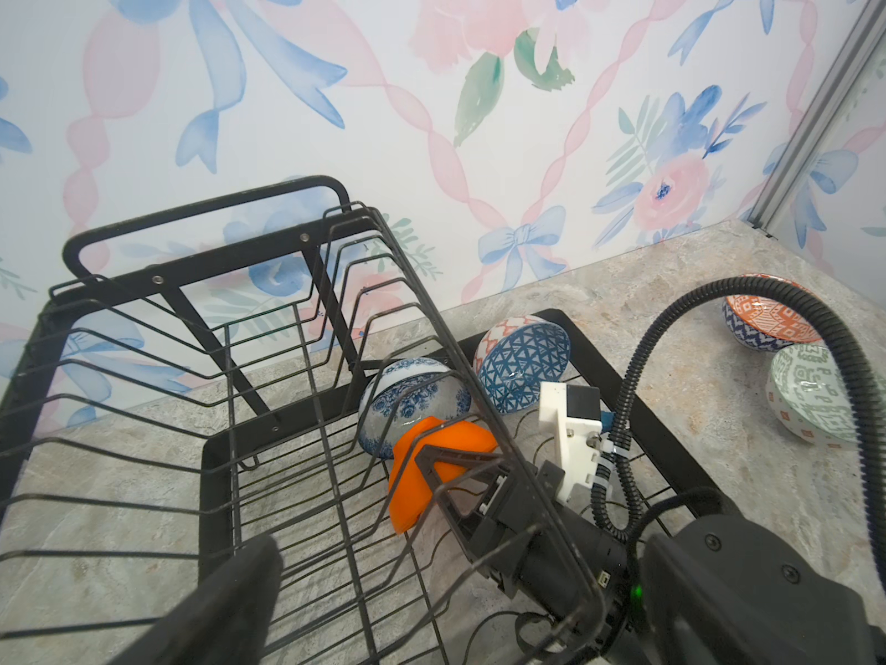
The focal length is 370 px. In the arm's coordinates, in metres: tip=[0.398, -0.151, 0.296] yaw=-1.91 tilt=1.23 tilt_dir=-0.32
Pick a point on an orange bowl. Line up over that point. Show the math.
Orange bowl: at (409, 500)
Going straight down, the gripper lands: below the image
Offset right in the image ~ -0.048 m
Offset up in the image ~ 0.095 m
Image right, in the arm's axes = (cos(yaw), sin(yaw)) = (cos(-1.91), sin(-1.91)) = (-0.333, -0.943)
Image up, in the arm's axes = (-sin(yaw), cos(yaw)) = (0.943, -0.333)
Move = offset right * image right + offset up * image up = -0.048 * (-0.333, -0.943) + 0.095 * (0.943, -0.333) = (0.106, 0.014) m
New position = tip + move = (0.398, -0.151) + (0.106, 0.014) = (0.504, -0.137) m
Length of the move = sqrt(0.106**2 + 0.014**2) = 0.107 m
Lined up before the move (within 0.02 m)? 0.107 >= 0.02, so no
